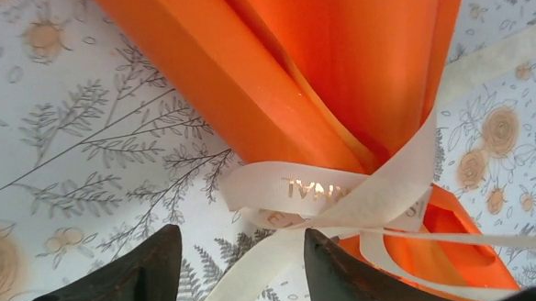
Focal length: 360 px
From the bright orange paper wrap near <272, 50>, is the gripper toward the right or left edge of the image?
A: left
B: right
=> A
Horizontal direction for moving the bright orange paper wrap near <272, 50> to the cream fabric ribbon near <385, 199>? (left/right)
A: right
B: left
=> A
